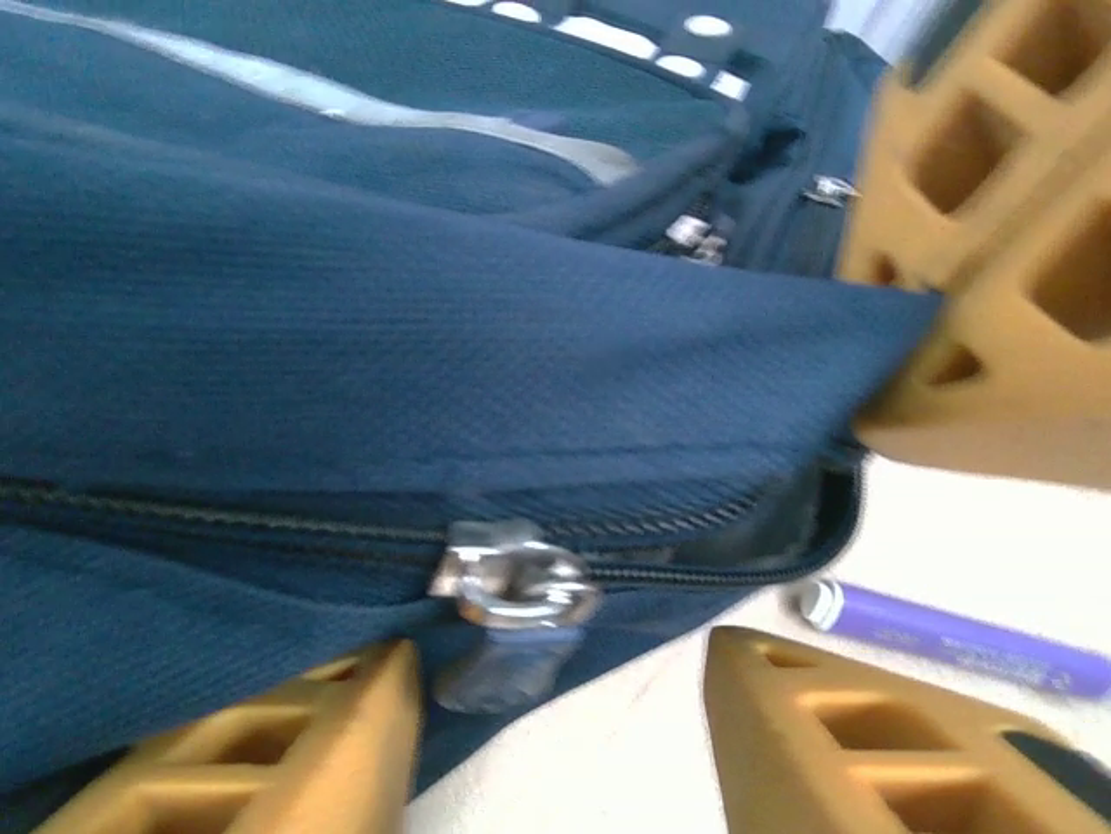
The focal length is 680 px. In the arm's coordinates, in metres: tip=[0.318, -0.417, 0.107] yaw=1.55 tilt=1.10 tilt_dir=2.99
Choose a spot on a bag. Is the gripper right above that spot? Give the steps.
Bag: at (365, 296)
Where the gripper would land: (554, 659)
Error right in the image ≈ -0.029 m
Error up in the image ≈ 0.015 m
Image right, in the arm's axes = (cos(yaw), sin(yaw)) = (cos(1.55), sin(1.55)) = (0.021, 1.000)
Image up, in the arm's axes = (-sin(yaw), cos(yaw)) = (-1.000, 0.021)
Move = error right * image right + error up * image up = -0.029 * (0.021, 1.000) + 0.015 * (-1.000, 0.021) = (-0.016, -0.029) m
Target = tip + move = (0.318, -0.417) + (-0.016, -0.029) = (0.302, -0.446) m
Length of the move = sqrt((-0.016)^2 + (-0.029)^2) = 0.033 m
Lined up (within 0.02 m)? 0.033 >= 0.02, so no
